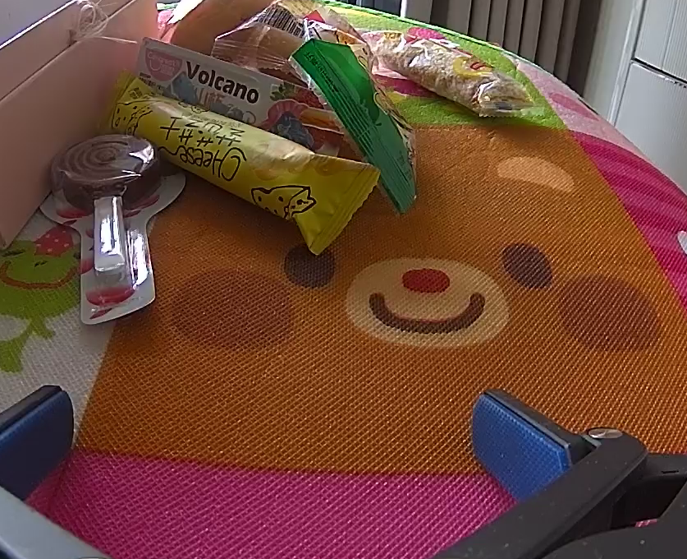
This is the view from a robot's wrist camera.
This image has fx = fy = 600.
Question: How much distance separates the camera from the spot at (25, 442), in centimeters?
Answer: Estimated at 10 cm.

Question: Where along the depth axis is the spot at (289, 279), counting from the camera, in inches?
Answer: 8 in.

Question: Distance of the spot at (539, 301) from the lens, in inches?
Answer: It's roughly 8 in from the lens.

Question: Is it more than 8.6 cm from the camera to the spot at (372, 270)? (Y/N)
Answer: Y

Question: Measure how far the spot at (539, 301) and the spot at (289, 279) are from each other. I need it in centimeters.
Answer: approx 8 cm

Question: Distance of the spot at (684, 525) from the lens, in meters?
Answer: Roughly 0.06 m.

